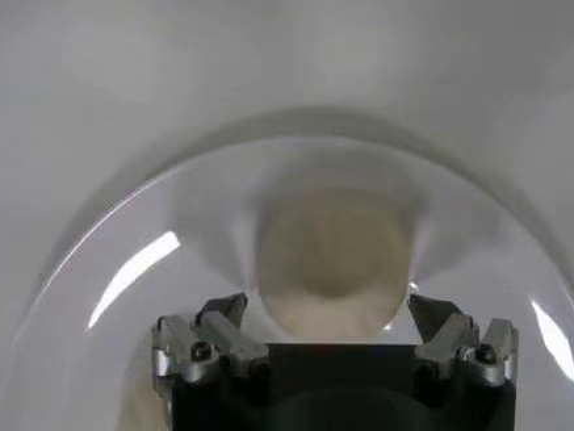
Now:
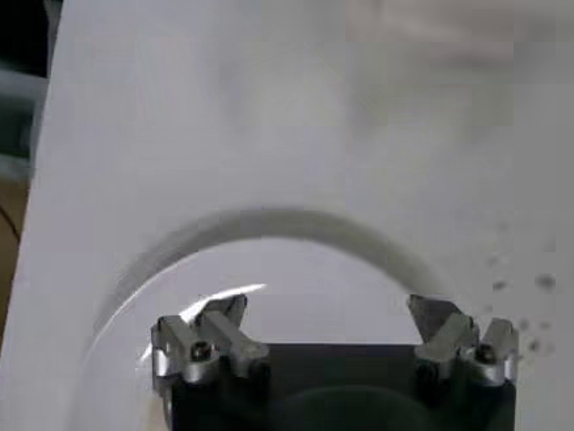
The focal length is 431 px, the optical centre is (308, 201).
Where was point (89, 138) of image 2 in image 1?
out of view
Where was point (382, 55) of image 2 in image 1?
out of view
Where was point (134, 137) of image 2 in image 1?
[49, 40]
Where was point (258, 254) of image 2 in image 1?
[248, 173]
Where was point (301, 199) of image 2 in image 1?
[300, 93]
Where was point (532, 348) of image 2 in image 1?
out of view
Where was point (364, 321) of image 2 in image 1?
[418, 252]
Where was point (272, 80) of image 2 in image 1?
out of view
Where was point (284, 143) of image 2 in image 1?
[264, 19]
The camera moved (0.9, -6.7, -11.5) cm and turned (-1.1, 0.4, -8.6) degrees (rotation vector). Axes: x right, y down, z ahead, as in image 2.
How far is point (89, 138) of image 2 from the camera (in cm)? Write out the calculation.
In image 1: out of view, so can't triangulate
Depth by eye ≈ 36.1 cm
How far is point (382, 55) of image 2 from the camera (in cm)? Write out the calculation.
In image 1: out of view, so can't triangulate
Depth by eye ≈ 37.1 cm
